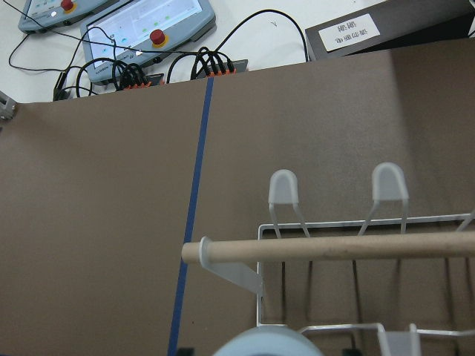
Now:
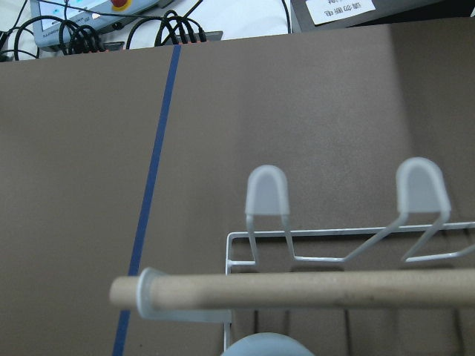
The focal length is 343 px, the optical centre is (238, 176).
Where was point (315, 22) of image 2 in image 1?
[327, 49]
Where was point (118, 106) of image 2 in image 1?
[164, 130]
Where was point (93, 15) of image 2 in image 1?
[137, 53]
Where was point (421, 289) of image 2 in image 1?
[379, 244]
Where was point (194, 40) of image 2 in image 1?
[224, 70]
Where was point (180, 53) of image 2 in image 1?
[213, 84]
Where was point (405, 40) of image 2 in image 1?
[404, 63]
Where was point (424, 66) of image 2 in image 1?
[420, 85]
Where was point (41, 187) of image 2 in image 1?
[106, 198]
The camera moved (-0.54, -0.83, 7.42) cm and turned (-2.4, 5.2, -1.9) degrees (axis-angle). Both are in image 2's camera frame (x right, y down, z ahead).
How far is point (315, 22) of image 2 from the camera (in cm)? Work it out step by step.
In image 1: (327, 49)
Lens distortion: small
With the camera's turn undone = (327, 49) rotated by (2.4, -5.2, 1.9) degrees = (300, 38)
Parallax in y = 38 - 22 = 16 px
Pixels from centre = 38 - 176 = -138 px
Depth = (focal length * move down - pixels from centre * move ahead) / parallax = (343 * (-0.83) - (-138) * 7.42) / 16 = (-284.69 - (-1023.96)) / 16 = 739.27 / 16 = 46.2 cm
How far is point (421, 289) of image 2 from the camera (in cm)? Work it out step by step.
In image 1: (379, 244)
Lens distortion: small
With the camera's turn undone = (379, 244) rotated by (2.4, -5.2, 1.9) degrees = (341, 231)
Parallax in x = 341 - 421 = -80 px
Pixels from centre = 341 - 238 = 103 px
Depth = (focal length * move right - pixels from centre * move ahead) / parallax = (343 * (-0.54) - 103 * 7.42) / (-80) = (-185.22 - 764.26) / (-80) = -949.48 / (-80) = 11.9 cm
